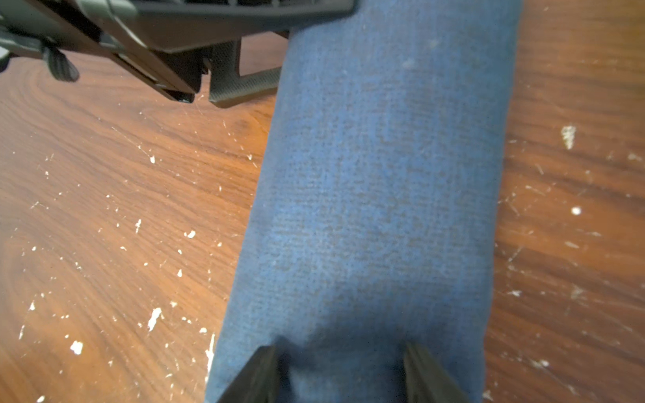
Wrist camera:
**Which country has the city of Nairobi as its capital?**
Nairobi is the capital of Kenya.

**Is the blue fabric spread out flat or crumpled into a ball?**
Spread out flat

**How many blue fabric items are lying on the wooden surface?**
Just one

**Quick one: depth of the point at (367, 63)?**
4.2 inches.

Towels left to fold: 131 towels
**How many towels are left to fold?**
There are 131 towels left to fold.

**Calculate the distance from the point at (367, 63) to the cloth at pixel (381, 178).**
1.7 inches.

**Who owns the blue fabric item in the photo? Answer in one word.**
Unknown

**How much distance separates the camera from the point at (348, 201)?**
3.8 inches.

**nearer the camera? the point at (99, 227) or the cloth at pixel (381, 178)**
The cloth at pixel (381, 178).

